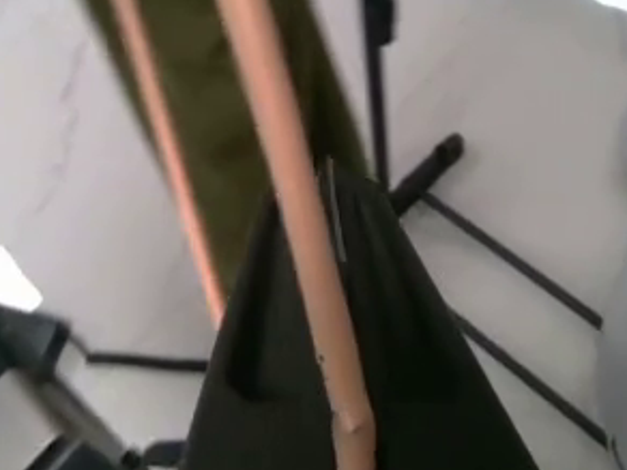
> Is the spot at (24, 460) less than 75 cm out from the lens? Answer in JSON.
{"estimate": true}
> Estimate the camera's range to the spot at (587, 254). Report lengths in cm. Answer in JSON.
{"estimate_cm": 120.3}
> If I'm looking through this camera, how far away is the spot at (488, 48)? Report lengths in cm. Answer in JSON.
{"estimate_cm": 140.1}
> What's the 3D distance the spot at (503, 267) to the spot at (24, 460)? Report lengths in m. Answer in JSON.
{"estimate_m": 0.978}
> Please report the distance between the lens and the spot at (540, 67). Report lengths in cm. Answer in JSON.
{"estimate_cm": 136.8}
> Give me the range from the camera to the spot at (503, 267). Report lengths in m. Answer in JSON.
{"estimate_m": 1.206}
